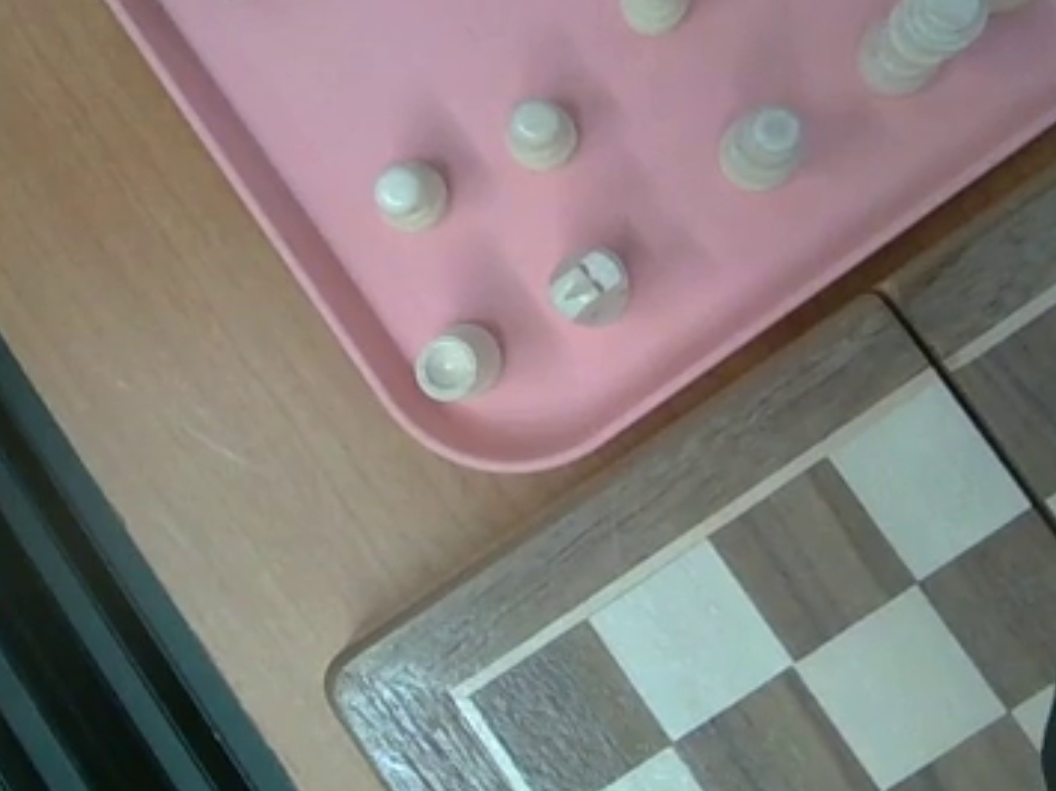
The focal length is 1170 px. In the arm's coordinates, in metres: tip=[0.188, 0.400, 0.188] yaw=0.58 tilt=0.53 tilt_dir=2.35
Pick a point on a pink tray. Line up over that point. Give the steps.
Pink tray: at (411, 10)
Spot straight below the gripper: (589, 469)
Offset right in the image: about -0.043 m
Offset up in the image: about 0.104 m
Image right, in the arm's axes = (cos(yaw), sin(yaw)) = (cos(0.58), sin(0.58)) = (0.836, 0.548)
Image up, in the arm's axes = (-sin(yaw), cos(yaw)) = (-0.548, 0.836)
Move = offset right * image right + offset up * image up = -0.043 * (0.836, 0.548) + 0.104 * (-0.548, 0.836) = (-0.093, 0.063) m
Goal = tip + move = (0.188, 0.400) + (-0.093, 0.063) = (0.095, 0.463) m
Distance to move = sqrt((-0.093)^2 + 0.063^2) = 0.112 m
Lined up before the move (within 0.02 m)? 0.112 >= 0.02, so no
